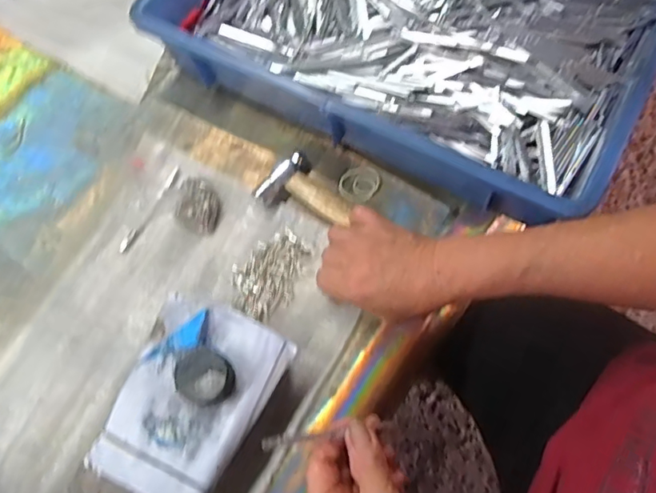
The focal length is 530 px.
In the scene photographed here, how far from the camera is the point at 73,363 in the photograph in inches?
16.76

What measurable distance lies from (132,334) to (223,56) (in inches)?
9.73

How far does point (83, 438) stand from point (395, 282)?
266 millimetres

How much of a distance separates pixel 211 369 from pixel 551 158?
12.28 inches

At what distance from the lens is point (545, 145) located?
1.430ft

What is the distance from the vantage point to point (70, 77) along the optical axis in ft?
1.809

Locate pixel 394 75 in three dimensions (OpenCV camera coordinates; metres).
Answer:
(0.060, -0.153, 0.475)

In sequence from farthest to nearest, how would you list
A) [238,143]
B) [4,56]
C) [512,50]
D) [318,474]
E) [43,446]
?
[4,56] → [238,143] → [512,50] → [43,446] → [318,474]

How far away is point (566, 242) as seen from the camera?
355 mm

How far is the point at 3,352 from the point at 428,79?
0.424 metres

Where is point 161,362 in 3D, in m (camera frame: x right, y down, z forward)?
(-0.123, 0.086, 0.392)

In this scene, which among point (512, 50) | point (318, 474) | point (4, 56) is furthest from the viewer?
point (4, 56)

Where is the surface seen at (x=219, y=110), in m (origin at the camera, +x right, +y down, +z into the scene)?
(-0.110, -0.138, 0.538)

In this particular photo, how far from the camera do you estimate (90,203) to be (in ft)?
1.625

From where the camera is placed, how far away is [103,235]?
47.9cm

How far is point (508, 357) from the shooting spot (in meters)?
0.532

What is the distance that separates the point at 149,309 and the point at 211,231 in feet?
0.280

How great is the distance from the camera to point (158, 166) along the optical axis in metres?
0.497

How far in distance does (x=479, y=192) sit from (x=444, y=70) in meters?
0.122

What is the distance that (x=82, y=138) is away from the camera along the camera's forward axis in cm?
52.3

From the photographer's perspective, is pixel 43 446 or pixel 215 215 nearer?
pixel 43 446

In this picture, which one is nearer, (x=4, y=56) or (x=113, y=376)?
(x=113, y=376)

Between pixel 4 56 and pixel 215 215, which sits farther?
pixel 4 56
